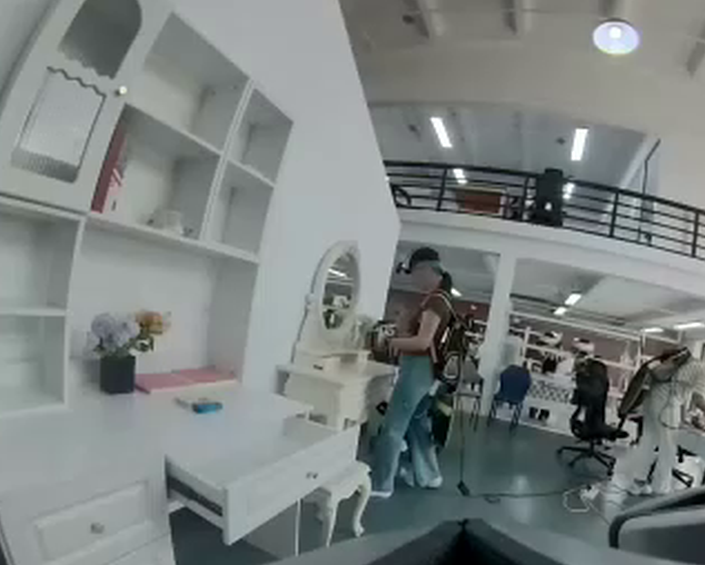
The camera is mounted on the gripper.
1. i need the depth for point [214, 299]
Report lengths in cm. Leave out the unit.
158.4
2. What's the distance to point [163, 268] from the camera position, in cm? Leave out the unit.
135.9
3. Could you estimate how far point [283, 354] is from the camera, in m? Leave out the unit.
2.061
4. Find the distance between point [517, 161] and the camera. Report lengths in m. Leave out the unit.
5.306
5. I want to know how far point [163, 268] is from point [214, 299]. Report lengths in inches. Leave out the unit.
11.5
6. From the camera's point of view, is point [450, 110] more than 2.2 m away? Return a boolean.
true
